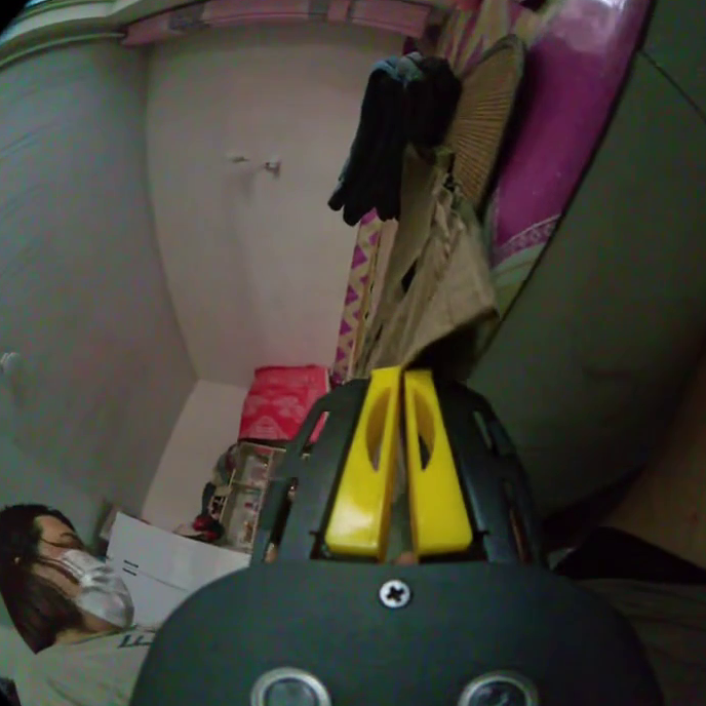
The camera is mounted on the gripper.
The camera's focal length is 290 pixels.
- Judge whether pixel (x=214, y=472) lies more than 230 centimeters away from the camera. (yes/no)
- yes
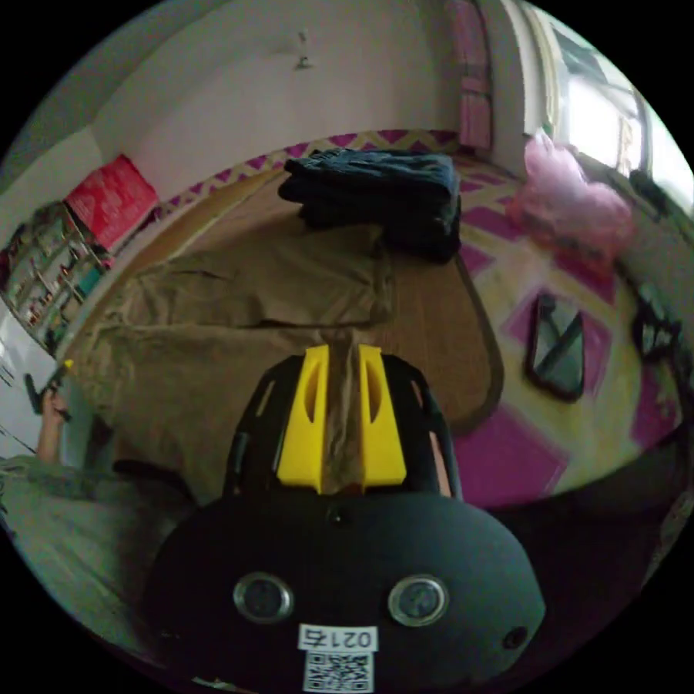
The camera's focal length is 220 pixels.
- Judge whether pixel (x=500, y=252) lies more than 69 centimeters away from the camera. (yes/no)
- no
